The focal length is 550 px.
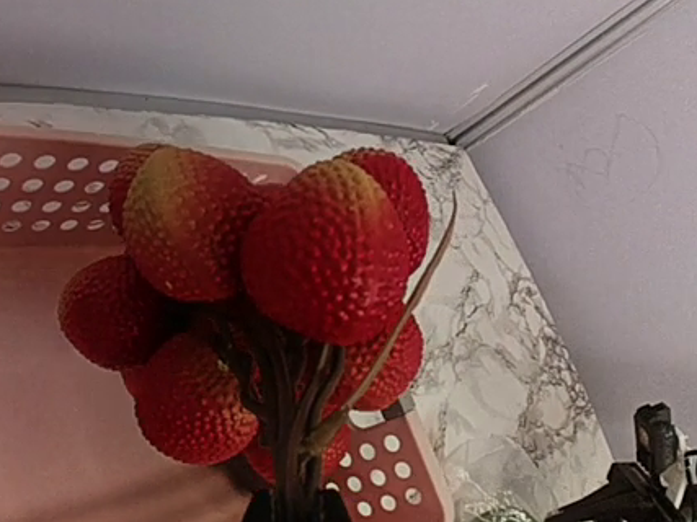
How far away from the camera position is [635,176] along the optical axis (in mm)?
690

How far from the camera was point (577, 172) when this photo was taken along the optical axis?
0.737 meters

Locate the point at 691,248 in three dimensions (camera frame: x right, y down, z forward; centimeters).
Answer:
(47.0, -1.0, 65.7)

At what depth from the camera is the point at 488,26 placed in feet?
1.718

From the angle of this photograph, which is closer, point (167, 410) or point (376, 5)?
point (167, 410)

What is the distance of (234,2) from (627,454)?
0.778 meters

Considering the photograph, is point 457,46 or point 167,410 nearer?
point 167,410

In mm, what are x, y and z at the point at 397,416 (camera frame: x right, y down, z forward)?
(25, 76, 261)

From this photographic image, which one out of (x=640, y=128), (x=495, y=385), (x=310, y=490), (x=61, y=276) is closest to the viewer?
(x=310, y=490)

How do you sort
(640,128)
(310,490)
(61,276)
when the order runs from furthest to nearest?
(640,128) → (61,276) → (310,490)

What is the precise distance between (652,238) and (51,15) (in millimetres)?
737

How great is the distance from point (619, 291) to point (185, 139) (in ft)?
2.056

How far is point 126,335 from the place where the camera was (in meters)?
0.118

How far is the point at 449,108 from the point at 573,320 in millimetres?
353

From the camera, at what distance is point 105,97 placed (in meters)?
0.328

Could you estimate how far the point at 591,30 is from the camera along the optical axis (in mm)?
663

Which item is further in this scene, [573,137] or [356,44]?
[573,137]

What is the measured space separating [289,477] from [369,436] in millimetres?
184

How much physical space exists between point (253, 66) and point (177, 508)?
0.316 meters

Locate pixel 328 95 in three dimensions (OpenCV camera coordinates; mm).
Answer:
(-17, -157, 509)

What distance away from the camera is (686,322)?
66.9cm

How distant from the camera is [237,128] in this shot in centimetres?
41.0

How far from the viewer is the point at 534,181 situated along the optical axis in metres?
0.774
